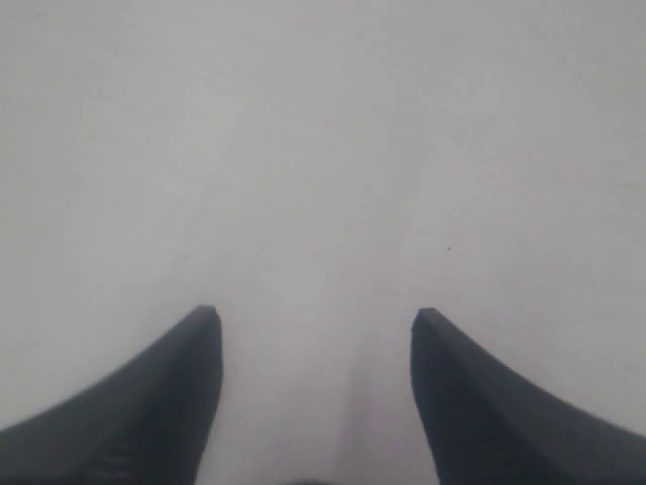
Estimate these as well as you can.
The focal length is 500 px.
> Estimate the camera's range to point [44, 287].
That's 19.9 cm.
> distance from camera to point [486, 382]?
About 8.2 cm.
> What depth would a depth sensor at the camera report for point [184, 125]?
Around 23.0 cm.
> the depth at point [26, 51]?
Maybe 23.0 cm.
